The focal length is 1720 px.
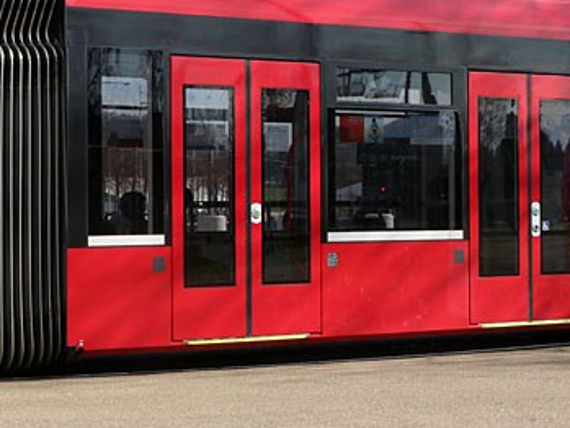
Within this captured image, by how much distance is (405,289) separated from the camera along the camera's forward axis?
1471cm

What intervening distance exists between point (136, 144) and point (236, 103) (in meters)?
0.95

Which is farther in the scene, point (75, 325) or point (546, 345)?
point (546, 345)

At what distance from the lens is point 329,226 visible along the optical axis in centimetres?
1430

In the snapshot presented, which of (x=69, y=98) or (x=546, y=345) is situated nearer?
(x=69, y=98)

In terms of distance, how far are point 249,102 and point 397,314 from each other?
2.29m

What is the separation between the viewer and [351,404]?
37.8 ft

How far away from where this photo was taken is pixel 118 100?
1336cm

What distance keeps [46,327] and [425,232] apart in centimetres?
349

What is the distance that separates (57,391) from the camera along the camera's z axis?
1238cm

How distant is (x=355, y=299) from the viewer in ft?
47.4

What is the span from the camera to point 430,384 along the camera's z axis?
41.5 feet

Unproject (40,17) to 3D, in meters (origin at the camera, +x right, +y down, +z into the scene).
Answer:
(-1.86, -1.50, 13.23)

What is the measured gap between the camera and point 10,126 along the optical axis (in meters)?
13.1

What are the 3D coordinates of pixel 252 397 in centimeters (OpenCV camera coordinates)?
(-22, 126, 1191)

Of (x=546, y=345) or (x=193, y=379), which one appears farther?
(x=546, y=345)

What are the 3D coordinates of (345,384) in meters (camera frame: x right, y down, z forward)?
(0.45, 1.26, 12.73)

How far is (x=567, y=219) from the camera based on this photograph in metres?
15.7

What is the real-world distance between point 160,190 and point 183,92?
31.7 inches

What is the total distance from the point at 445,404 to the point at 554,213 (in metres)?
4.60

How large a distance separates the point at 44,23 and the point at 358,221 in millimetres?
3132
